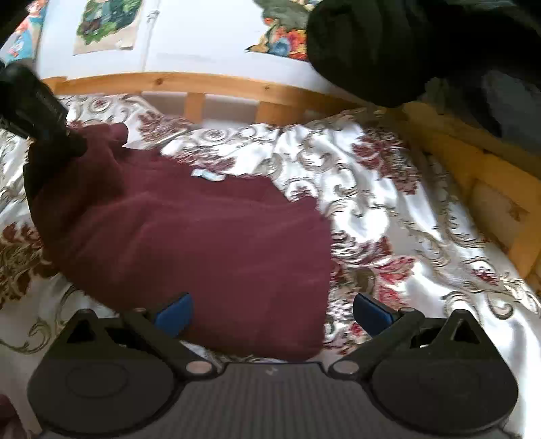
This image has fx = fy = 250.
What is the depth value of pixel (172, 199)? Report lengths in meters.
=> Looks like 0.316 m.
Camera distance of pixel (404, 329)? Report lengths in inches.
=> About 2.9 in.
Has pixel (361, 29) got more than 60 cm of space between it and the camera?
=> No.
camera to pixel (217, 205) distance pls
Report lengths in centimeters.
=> About 32.2 cm from the camera.
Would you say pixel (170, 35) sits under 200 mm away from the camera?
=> No.
